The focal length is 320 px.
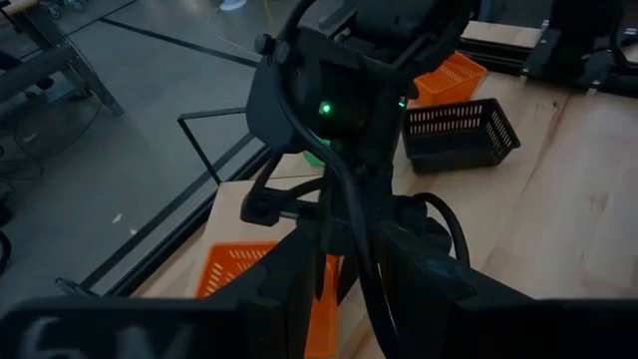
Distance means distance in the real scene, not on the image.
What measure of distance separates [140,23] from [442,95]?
14.082ft

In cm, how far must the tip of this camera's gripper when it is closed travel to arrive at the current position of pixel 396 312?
2.8

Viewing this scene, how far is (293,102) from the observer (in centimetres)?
19.1

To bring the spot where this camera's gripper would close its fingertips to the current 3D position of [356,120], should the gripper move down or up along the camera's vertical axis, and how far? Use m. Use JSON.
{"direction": "up", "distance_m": 0.063}

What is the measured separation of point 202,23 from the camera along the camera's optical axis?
342.9cm

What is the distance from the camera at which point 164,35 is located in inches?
134.21

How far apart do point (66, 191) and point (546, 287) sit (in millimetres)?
2509

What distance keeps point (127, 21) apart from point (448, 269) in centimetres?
487.4

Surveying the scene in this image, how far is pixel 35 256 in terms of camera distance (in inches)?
67.58

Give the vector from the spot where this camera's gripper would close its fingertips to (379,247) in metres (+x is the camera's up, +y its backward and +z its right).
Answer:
(-0.002, 0.005, 0.009)

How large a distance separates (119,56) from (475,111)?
3.73m

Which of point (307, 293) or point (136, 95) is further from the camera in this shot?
point (136, 95)

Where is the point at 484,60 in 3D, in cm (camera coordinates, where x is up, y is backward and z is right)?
(25.2, -65.7, 33.6)

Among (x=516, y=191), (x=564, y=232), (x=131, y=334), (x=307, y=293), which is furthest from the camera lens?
(x=516, y=191)

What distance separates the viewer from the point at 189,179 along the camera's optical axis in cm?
190.3

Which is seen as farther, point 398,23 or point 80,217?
point 80,217

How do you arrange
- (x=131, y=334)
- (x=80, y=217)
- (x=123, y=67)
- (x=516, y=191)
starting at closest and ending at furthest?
1. (x=131, y=334)
2. (x=516, y=191)
3. (x=80, y=217)
4. (x=123, y=67)

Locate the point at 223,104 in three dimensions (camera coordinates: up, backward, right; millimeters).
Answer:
(585, -2380, -720)

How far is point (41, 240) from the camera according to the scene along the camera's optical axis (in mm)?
1787

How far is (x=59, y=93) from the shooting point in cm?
283.5

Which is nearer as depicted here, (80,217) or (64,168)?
(80,217)

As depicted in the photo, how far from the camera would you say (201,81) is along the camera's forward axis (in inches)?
104.39

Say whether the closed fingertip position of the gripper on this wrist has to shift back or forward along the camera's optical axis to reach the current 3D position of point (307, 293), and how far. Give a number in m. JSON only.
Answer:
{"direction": "back", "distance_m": 0.021}

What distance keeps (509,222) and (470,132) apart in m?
0.18

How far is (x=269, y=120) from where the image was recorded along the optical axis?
20.3cm

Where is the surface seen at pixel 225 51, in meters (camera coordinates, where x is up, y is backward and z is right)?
(1.200, -2.920, -0.868)

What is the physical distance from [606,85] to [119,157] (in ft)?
8.10
